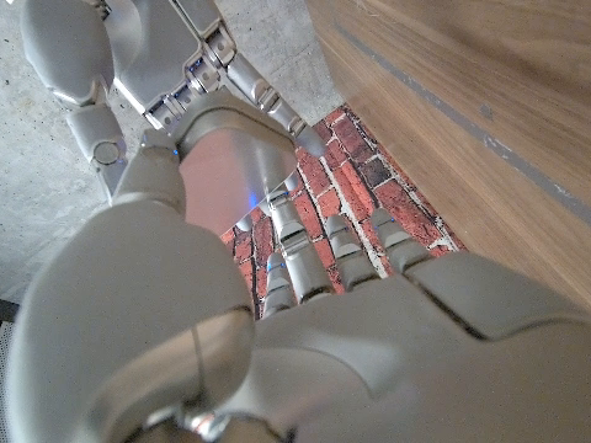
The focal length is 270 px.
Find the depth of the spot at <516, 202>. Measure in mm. About 295 mm.
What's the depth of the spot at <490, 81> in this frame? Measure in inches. The depth is 10 in.
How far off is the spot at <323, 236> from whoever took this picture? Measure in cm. 66 cm or so.
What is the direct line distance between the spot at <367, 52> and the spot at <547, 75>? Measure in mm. The distance is about 339 mm.
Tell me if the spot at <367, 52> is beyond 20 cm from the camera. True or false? true
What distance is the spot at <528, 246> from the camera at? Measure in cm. Approximately 31 cm.
